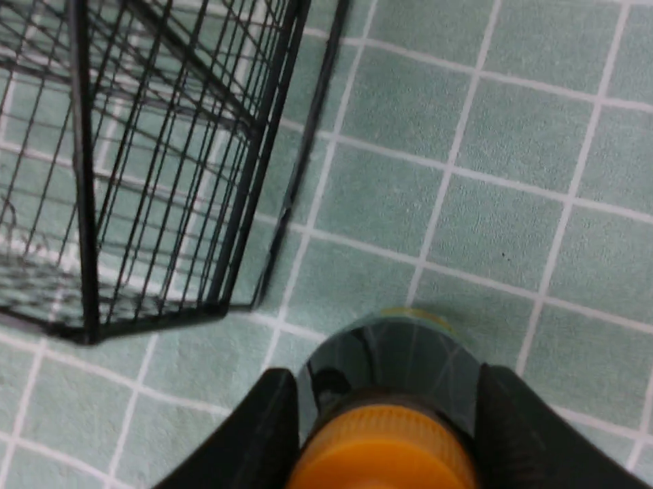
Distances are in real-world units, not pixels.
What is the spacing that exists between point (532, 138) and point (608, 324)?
0.264 feet

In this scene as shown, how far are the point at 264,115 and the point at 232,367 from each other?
0.343 feet

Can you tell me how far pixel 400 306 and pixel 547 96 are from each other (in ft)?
0.34

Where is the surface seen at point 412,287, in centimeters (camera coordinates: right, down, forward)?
(3.5, 1.8, 24.9)

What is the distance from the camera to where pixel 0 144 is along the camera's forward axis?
0.908 feet

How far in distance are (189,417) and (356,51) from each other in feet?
0.55

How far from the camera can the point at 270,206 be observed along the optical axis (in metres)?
0.26

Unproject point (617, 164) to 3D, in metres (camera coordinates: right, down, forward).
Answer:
(0.117, -0.032, 0.244)

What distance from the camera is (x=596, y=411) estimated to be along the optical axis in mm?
238

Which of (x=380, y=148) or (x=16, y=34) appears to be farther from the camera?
(x=16, y=34)

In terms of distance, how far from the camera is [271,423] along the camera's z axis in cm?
8.8

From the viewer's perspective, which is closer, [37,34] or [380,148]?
[380,148]

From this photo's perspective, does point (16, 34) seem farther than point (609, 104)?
Yes

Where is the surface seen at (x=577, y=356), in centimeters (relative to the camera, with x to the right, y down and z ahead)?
(9.9, 4.4, 24.0)

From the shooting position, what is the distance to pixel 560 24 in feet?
0.82

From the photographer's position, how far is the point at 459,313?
24.6cm

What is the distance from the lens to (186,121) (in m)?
0.27

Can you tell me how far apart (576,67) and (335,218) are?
0.12 m

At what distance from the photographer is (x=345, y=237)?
253mm

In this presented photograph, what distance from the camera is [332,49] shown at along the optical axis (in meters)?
0.26

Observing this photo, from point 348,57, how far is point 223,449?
20.9 cm
